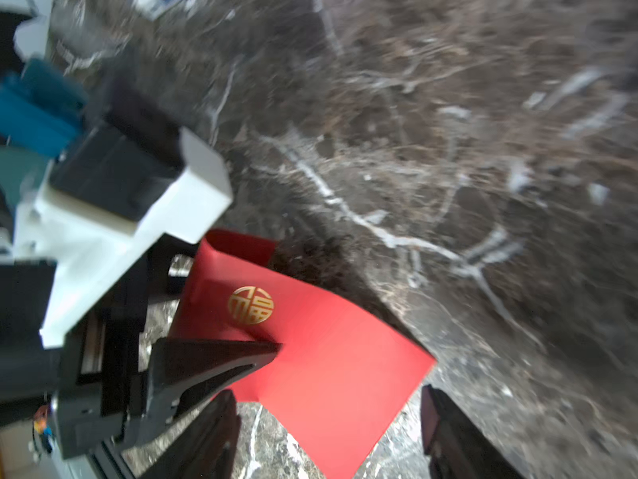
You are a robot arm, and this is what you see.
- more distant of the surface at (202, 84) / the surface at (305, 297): The surface at (202, 84)
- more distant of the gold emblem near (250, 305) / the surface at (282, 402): The surface at (282, 402)
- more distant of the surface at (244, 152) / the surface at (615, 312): The surface at (244, 152)
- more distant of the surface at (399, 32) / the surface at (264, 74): The surface at (264, 74)
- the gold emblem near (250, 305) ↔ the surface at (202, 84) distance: 0.214 metres
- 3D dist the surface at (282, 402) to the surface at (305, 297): 0.084 metres
